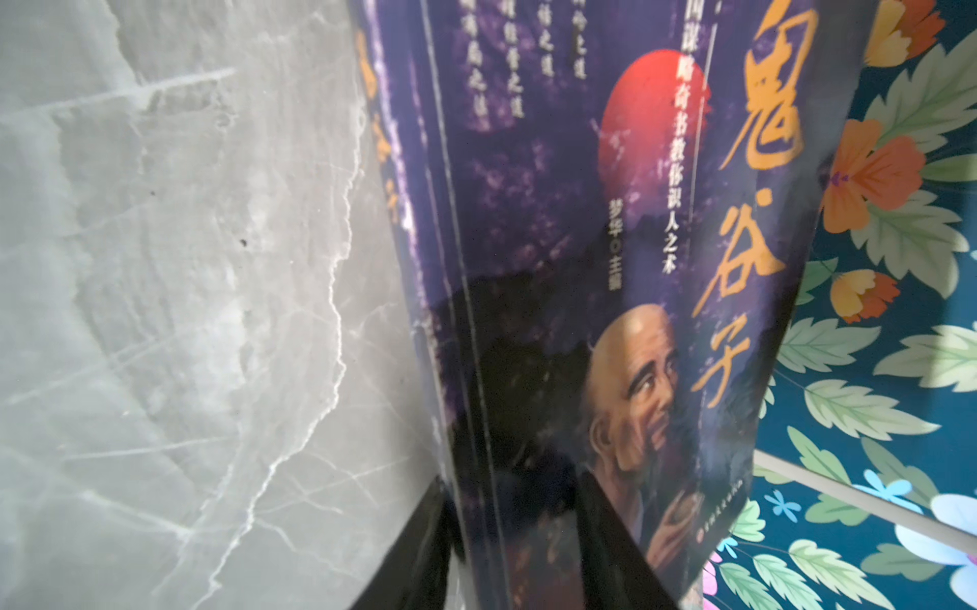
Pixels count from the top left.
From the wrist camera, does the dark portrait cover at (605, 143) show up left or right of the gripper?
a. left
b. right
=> b
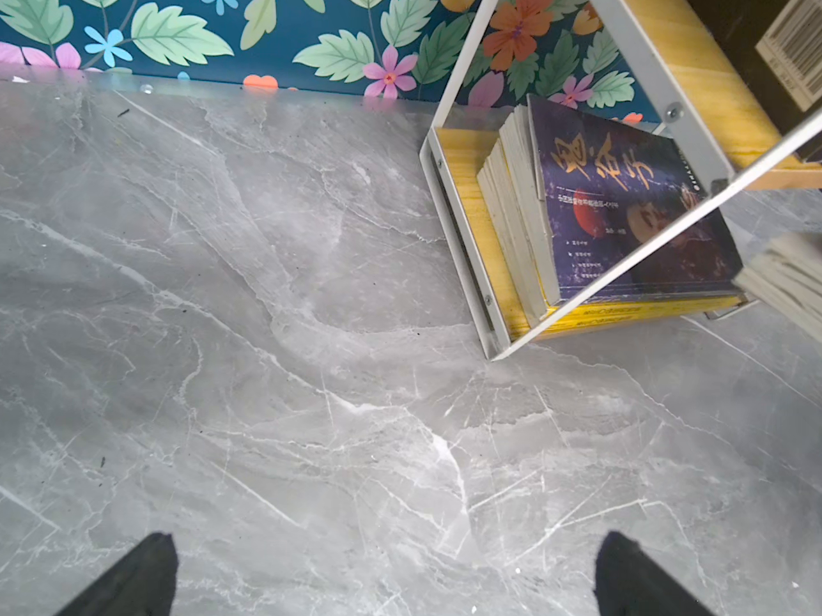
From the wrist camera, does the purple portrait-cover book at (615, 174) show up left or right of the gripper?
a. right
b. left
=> a
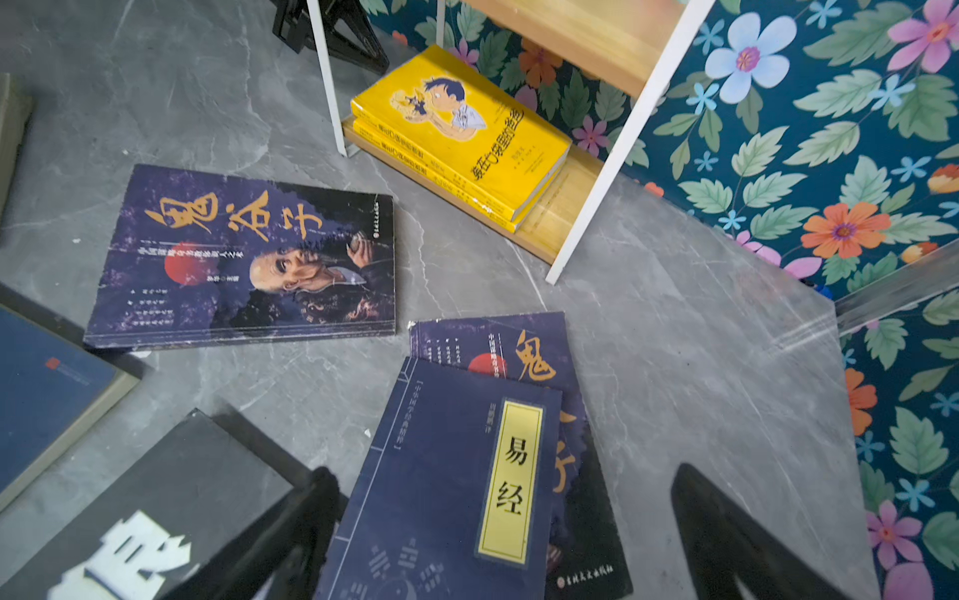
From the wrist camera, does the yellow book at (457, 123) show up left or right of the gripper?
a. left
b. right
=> a
